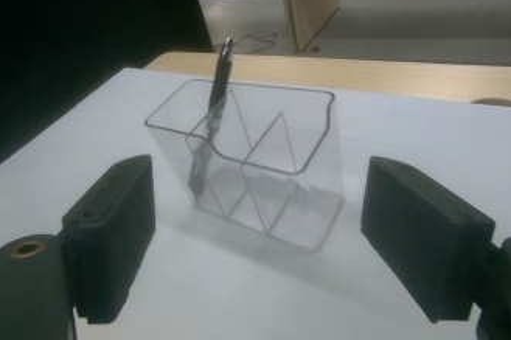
Can you confirm whether the organizer near (252,152) is narrower than 100 millimeters? (yes/no)
Answer: no
What camera-frame translation would place the black pen near (224,62) exactly where the organizer near (252,152) is (left/right, up/down, forward/back)?
Answer: right: 19 millimeters, down: 66 millimeters, back: 22 millimeters
